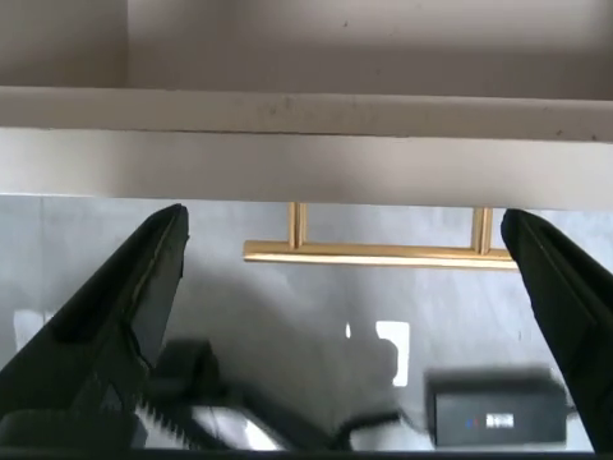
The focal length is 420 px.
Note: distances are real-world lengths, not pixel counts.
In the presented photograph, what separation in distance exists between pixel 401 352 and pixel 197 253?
1.187 feet

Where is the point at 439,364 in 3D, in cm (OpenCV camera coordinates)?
(21.2, 21.4, 65.8)

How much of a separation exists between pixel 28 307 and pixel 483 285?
0.746m

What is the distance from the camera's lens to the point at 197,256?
26.71 inches

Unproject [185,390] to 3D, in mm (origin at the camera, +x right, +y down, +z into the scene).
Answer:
(-137, 182, 479)

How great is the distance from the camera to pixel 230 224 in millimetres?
671

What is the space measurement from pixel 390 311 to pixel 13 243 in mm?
652

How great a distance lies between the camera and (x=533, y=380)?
643 millimetres

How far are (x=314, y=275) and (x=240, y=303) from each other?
128 mm

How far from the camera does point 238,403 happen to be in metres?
0.442

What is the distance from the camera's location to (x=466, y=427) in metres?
0.643

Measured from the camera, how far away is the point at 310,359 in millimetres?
675

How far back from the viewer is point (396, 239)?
2.124 ft

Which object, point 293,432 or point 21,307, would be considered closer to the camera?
point 293,432

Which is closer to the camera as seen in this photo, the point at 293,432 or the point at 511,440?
the point at 293,432

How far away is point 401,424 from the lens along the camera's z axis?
2.218ft

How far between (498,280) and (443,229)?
0.113m

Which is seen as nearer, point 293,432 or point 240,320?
point 293,432

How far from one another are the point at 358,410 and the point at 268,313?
0.218m

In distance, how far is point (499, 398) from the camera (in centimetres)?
63.3

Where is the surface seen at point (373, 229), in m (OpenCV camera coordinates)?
(0.105, -0.001, 0.653)
